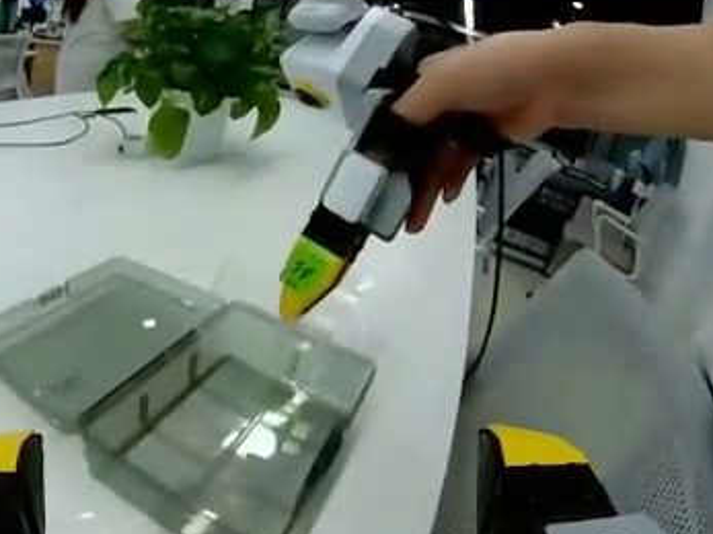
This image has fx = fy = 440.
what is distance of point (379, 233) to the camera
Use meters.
0.233 m.
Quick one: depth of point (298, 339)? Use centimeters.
30.1 cm.
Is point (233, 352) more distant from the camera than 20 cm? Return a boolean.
True
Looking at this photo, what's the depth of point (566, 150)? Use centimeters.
306.2 cm.
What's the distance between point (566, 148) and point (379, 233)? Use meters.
3.410 m.
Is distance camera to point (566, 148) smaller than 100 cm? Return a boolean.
False
